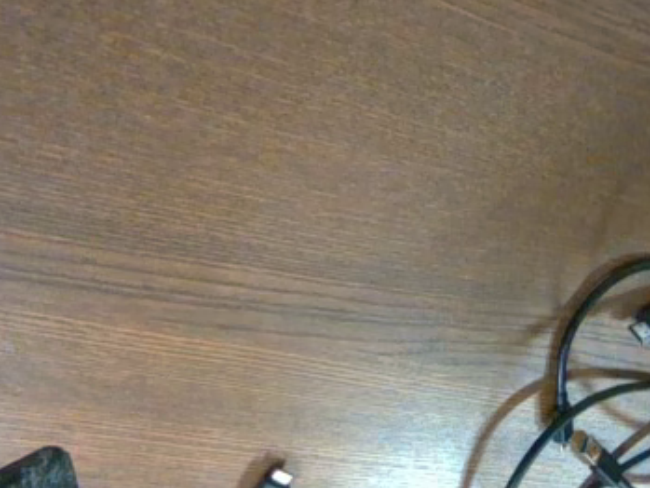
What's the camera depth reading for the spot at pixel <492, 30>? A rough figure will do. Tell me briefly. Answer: 29cm or so.
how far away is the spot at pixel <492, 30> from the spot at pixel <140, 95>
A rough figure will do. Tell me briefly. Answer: 16cm or so.
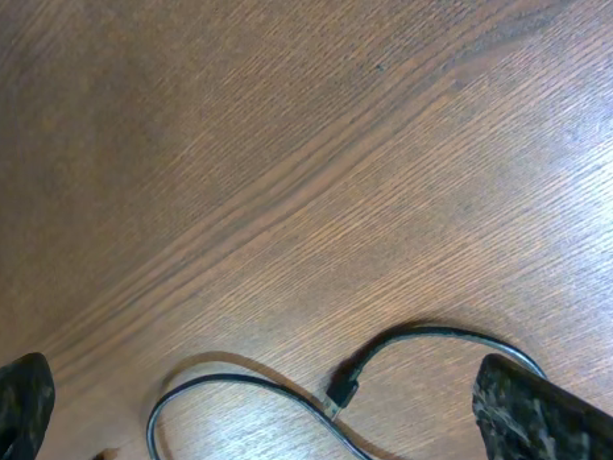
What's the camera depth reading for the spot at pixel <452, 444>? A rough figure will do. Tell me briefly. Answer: 29cm or so.
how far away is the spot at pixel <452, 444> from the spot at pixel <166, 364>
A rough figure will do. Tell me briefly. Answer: 20cm or so.
